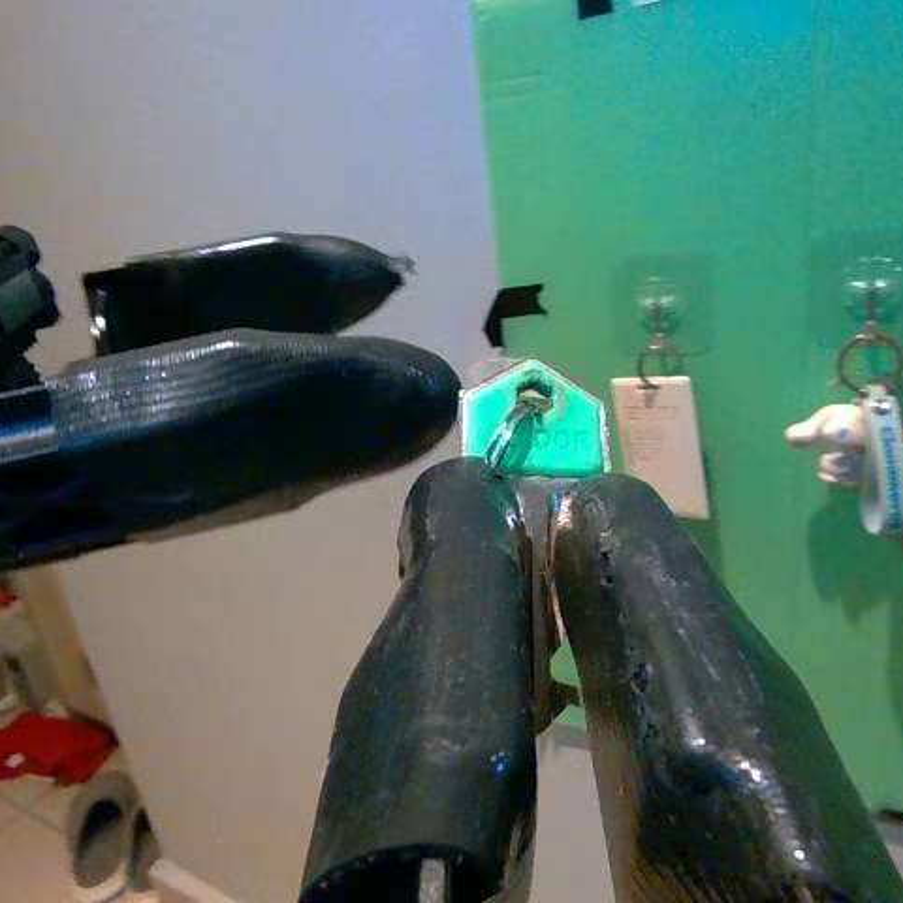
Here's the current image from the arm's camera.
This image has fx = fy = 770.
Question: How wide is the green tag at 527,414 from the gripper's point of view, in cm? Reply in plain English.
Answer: From the image, the width of the green tag at 527,414 is estimated at 2.2 centimeters.

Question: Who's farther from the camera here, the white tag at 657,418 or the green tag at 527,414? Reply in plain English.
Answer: Of the white tag at 657,418 and the green tag at 527,414, the one with the larger depth is the white tag.

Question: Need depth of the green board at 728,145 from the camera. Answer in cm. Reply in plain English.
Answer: From the viewpoint of this photo, the green board at 728,145 is 31.9 centimeters away.

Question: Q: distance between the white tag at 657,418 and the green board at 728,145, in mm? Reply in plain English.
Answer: The Euclidean distance from the white tag at 657,418 to the green board at 728,145 measures 125 millimeters.

